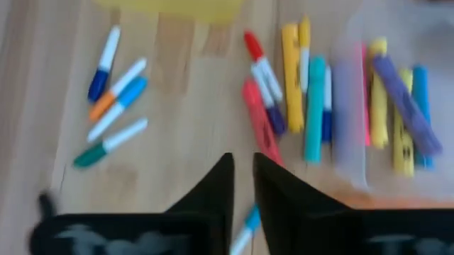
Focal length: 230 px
Let me know the length of the lavender purple marker located at <426, 141>. Answer in a sentence.
I'd guess 12.2 cm.

Camera distance of the blue-capped marker located at <101, 74>? Tell me briefly.
Close to 25.0 cm.

I'm wondering how far the blue-capped marker located at <101, 74> is from the yellow marker located at <291, 46>. Tell me briefly.
Around 21.4 cm, point to point.

